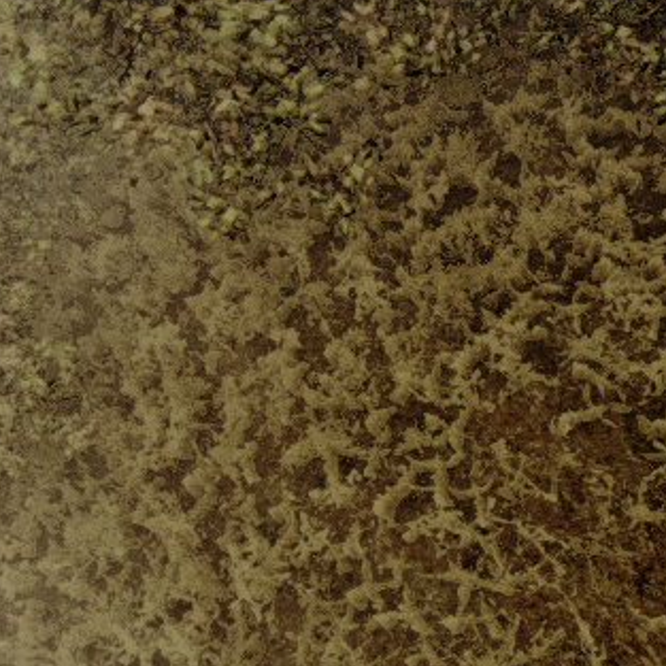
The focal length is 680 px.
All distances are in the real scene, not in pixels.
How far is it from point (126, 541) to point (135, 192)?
4.33 metres

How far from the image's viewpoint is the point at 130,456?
7659mm

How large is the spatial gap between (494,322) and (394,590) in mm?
2475

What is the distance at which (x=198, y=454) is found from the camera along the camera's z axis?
7.24 meters

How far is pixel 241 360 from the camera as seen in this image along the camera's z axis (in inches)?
306

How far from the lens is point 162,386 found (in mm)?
7309

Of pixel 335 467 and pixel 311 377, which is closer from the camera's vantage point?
pixel 335 467

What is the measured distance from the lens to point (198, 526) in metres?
7.30

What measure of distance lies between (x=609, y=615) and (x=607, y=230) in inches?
121

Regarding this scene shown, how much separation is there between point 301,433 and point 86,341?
3013 mm

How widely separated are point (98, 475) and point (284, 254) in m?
3.33

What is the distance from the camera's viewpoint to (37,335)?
8.25 meters

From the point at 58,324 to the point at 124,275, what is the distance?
111 cm

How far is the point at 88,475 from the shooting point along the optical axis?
306 inches

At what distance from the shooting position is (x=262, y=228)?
7832 mm

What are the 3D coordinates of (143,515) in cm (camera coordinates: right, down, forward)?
(-189, 175, 685)

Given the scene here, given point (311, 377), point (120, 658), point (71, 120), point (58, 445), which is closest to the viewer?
point (71, 120)

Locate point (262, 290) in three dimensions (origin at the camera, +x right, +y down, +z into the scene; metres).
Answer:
(-0.78, -0.47, 7.27)

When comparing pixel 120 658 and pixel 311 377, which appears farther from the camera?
pixel 311 377

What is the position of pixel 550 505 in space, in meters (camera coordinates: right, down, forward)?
(1.69, 1.33, 6.39)

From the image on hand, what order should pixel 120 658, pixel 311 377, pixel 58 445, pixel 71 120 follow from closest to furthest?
pixel 71 120 → pixel 120 658 → pixel 311 377 → pixel 58 445

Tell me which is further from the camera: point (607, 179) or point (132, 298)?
point (132, 298)

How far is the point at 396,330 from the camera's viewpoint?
287 inches
